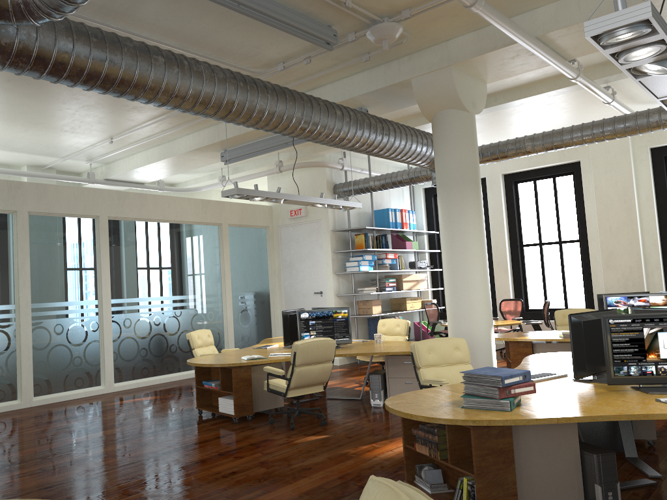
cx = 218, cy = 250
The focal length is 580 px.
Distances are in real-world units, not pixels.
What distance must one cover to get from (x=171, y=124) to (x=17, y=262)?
11.0 ft

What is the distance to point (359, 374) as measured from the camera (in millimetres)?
10476

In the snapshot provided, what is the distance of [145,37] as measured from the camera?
626 centimetres

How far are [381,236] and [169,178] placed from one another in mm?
5195

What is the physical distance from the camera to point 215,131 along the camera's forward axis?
9795mm

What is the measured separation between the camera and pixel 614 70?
7.89 m

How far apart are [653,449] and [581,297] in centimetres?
1432

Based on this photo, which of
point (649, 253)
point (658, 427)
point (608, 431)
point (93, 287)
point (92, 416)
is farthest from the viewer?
point (649, 253)

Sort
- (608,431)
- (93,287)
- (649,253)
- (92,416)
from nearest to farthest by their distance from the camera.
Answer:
(608,431) → (92,416) → (93,287) → (649,253)

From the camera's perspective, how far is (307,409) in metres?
6.95

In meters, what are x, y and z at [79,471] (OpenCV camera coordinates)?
(-1.30, 2.07, 5.41)

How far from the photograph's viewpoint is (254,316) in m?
12.5

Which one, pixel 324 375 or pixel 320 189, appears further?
pixel 320 189

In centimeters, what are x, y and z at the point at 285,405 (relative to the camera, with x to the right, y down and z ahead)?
(93, 215, 794)

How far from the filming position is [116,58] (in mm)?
4667

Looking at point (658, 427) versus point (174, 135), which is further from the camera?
point (174, 135)

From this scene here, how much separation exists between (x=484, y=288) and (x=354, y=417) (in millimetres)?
2209

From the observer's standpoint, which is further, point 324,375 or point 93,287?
point 93,287

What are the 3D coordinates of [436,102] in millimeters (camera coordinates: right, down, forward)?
(2688, -1819, 7123)

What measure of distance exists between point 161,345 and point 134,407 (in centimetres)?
244

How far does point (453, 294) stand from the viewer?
706cm

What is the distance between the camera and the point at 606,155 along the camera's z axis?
37.3 ft

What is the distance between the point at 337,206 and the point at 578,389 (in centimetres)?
528
